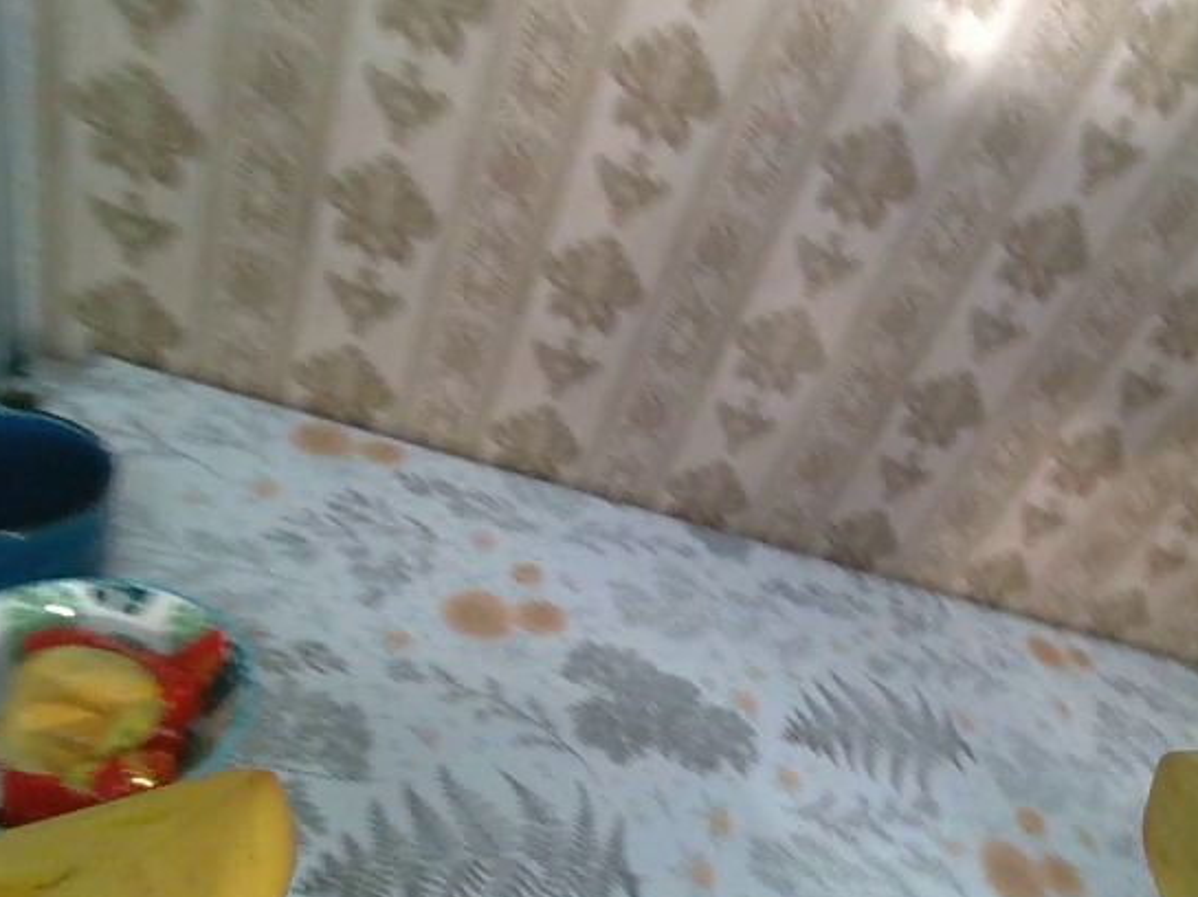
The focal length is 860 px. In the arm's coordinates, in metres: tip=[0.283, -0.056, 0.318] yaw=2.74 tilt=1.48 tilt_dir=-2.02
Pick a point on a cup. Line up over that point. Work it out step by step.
Cup: pixel (31, 491)
Spot straight below the gripper: below the picture
Gap right in the picture ≈ -0.239 m
Gap up in the picture ≈ 0.271 m
Picture right, in the arm's axes = (cos(yaw), sin(yaw)) = (cos(2.74), sin(2.74)) = (-0.920, 0.391)
Picture up, in the arm's axes = (-sin(yaw), cos(yaw)) = (-0.391, -0.920)
Move = gap right · picture right + gap up · picture up = -0.239 · (-0.920, 0.391) + 0.271 · (-0.391, -0.920) = (0.114, -0.343) m
Goal = tip + move = (0.283, -0.056) + (0.114, -0.343) = (0.397, -0.399) m
Distance to move = √(0.114² + (-0.343)²) = 0.361 m
Lined up already (within 0.02 m)? 0.361 ≥ 0.02, so no
